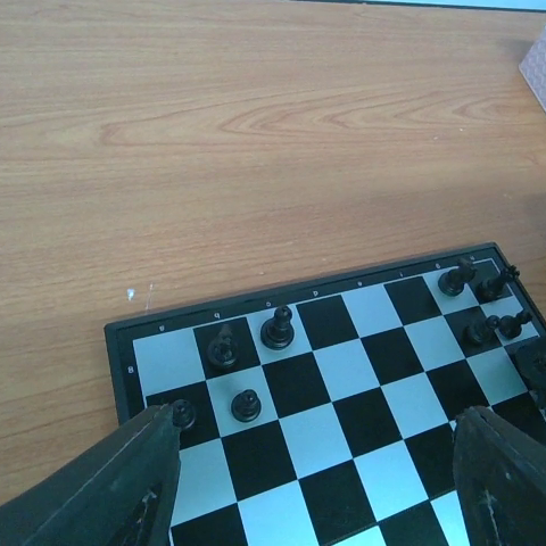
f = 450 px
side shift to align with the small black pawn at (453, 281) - 92 millimetres to the right
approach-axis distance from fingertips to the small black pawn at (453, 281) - 200 millimetres
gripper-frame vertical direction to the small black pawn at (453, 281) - down
